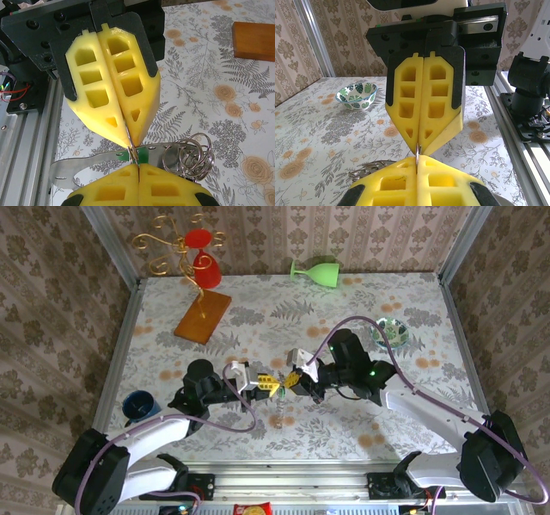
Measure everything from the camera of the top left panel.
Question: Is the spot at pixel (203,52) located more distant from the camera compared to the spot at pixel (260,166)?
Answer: Yes.

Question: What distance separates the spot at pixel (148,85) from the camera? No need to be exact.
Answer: 9 cm, roughly.

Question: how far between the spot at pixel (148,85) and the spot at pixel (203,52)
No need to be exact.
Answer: Roughly 38 cm in a straight line.

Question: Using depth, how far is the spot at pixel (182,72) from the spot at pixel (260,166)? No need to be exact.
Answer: ~22 cm

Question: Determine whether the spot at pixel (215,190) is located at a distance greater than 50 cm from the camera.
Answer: No.

